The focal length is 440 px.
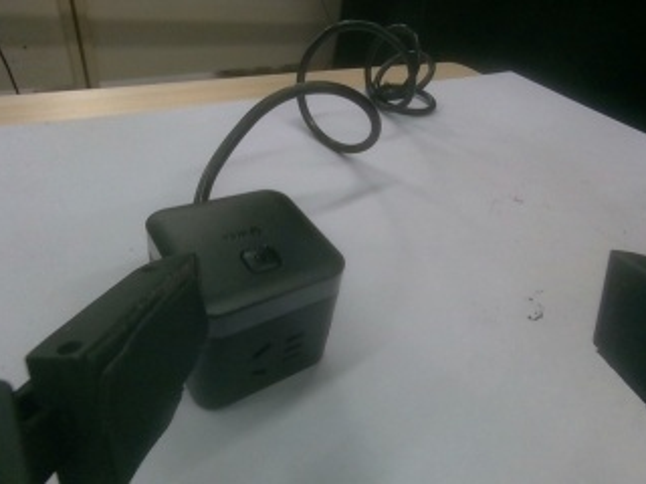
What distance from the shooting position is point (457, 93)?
514mm

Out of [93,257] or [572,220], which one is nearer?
[93,257]

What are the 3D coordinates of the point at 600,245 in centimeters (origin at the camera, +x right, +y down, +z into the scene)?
(20.7, 0.2, 31.0)

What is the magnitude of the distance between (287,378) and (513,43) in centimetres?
105.1

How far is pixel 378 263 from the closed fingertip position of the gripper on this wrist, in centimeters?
14.6

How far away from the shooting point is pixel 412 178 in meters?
0.340

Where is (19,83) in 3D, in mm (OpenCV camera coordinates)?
(-805, -422, 1227)

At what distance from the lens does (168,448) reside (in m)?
0.162

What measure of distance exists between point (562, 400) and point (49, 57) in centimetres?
145.1

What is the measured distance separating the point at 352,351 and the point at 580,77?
2.955 ft

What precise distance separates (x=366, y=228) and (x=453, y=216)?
7.1cm

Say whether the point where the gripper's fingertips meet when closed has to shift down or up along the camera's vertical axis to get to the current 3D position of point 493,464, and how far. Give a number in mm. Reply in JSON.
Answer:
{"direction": "down", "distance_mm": 83}

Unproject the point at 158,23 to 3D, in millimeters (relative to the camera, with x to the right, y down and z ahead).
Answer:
(-485, -650, 1337)

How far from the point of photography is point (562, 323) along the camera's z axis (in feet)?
0.786

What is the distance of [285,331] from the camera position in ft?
0.545

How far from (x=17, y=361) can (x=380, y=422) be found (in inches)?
5.78

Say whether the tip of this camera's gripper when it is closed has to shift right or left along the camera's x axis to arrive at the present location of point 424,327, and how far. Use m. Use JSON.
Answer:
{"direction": "right", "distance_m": 0.034}

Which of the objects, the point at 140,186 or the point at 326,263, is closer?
the point at 326,263

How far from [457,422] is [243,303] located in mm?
109

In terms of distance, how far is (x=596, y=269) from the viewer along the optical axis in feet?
0.937

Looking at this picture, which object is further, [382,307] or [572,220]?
[572,220]

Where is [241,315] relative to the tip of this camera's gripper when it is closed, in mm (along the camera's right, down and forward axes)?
(-45, 17, 33)

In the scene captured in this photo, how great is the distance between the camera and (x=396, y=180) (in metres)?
0.335

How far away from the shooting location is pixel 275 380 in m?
0.185

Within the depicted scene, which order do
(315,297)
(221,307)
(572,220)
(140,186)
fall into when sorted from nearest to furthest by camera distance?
1. (221,307)
2. (315,297)
3. (140,186)
4. (572,220)

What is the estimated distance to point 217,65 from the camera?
1522 millimetres

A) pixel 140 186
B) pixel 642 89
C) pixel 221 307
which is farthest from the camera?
pixel 642 89
